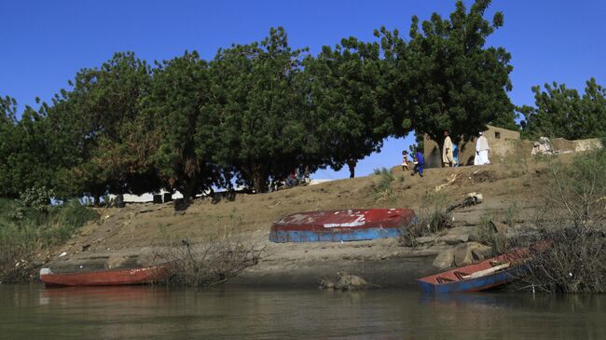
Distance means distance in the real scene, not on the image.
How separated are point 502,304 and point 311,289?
233 inches

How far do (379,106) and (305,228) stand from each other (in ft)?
34.8

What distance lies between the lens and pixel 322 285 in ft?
59.7

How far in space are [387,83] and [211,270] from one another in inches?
530

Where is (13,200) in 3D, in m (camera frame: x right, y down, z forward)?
(-15.01, 1.60, 36.31)

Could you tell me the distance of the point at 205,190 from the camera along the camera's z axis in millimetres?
42781

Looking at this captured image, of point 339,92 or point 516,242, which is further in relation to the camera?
point 339,92

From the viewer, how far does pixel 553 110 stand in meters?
50.8

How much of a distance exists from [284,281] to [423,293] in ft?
16.2

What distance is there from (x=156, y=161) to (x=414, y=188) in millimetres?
13684

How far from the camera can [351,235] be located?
2114cm

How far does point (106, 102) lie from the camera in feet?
126

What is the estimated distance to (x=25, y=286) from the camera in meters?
24.8

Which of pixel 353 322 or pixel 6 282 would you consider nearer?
pixel 353 322

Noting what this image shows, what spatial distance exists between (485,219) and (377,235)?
141 inches

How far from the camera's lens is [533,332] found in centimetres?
1034

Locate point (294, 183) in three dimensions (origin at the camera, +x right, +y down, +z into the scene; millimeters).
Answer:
(-471, 744, 37281)

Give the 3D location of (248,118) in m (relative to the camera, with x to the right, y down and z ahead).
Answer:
(-2.46, -2.32, 31.62)

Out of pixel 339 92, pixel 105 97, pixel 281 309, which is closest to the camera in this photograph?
pixel 281 309

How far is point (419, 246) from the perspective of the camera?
18.9 m

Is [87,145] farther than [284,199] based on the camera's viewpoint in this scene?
Yes

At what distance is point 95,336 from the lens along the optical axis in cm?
1120

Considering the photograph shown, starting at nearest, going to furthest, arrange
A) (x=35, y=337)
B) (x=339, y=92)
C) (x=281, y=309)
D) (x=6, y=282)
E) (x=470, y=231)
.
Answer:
(x=35, y=337) < (x=281, y=309) < (x=470, y=231) < (x=6, y=282) < (x=339, y=92)
